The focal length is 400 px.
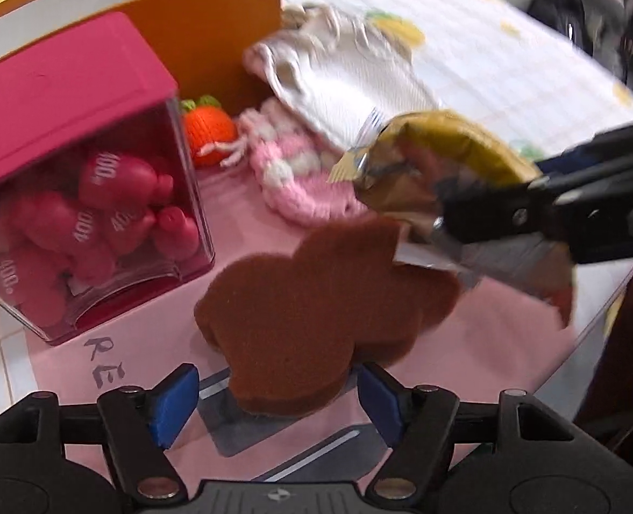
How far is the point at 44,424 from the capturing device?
0.067 meters

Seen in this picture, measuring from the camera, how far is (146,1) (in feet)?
0.593

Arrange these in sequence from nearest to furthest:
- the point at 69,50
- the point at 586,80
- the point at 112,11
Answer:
the point at 69,50 < the point at 112,11 < the point at 586,80

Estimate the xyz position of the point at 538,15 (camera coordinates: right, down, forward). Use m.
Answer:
(0.582, -0.619, 0.776)

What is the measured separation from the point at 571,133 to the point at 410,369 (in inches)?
12.01

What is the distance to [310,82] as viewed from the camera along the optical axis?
243 mm

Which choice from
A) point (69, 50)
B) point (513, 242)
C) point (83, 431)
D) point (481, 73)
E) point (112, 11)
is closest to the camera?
point (83, 431)

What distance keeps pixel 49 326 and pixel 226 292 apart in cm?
10.6

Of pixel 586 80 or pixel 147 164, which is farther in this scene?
pixel 586 80

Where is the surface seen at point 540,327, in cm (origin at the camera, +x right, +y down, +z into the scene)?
(13.4, 3.9, 21.0)

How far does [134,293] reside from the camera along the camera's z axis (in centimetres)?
19.6

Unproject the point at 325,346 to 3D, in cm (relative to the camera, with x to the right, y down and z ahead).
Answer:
(0.4, 3.3, 14.5)

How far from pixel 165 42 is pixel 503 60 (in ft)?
1.224

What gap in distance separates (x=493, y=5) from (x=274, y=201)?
57.6 centimetres

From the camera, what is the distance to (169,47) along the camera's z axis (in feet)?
0.694

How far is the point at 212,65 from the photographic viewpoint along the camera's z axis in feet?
0.789

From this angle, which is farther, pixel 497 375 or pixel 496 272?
pixel 497 375

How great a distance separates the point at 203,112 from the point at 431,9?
1.319ft

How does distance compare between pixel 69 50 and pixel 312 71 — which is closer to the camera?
pixel 69 50

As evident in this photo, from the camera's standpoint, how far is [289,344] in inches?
5.73

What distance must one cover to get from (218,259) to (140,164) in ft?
0.276

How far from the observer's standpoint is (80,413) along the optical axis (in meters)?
0.082

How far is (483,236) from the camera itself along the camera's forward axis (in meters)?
0.125
